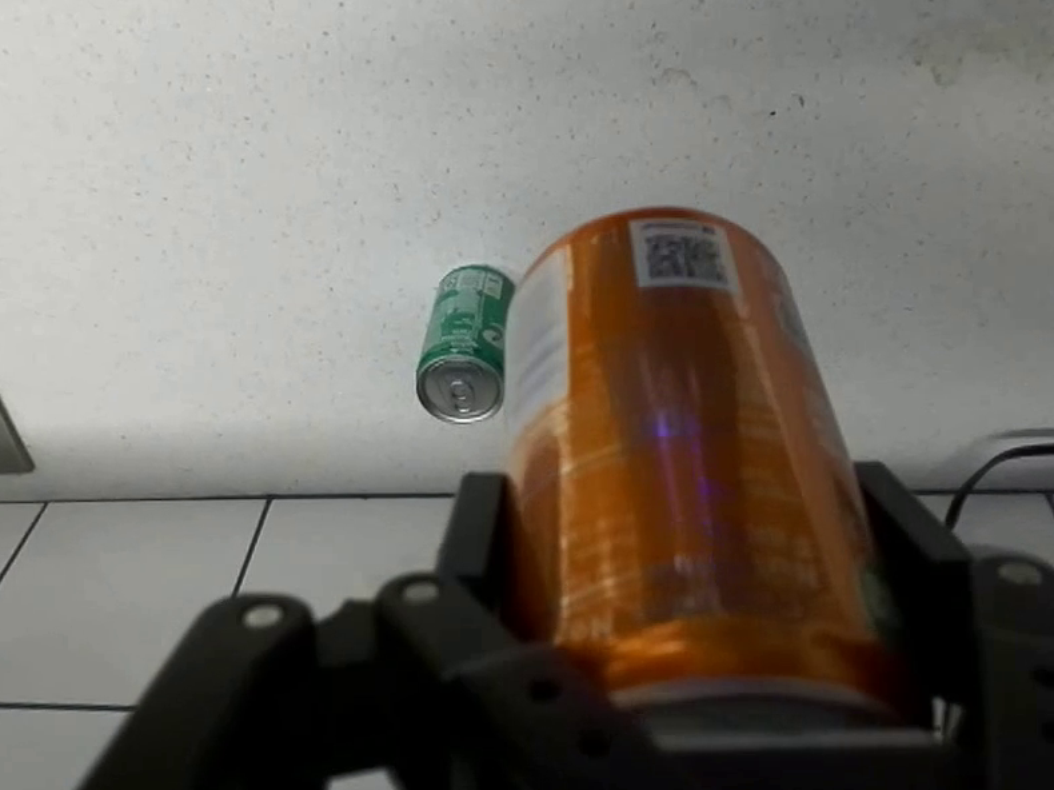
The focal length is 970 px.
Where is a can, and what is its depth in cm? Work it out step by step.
Pixel: (675, 413)
Edge pixels: (510, 477), (845, 448)
Span in pixels = √((845 - 510)² + (477 - 448)²) = 336 px
Physical span ≈ 5.2 cm
Distance = focal length × physical span / span in pixels = 970 × 5.2 / 336 = 15.0 cm
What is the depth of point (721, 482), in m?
0.13
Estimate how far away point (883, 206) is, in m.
0.60
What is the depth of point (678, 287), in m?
0.16
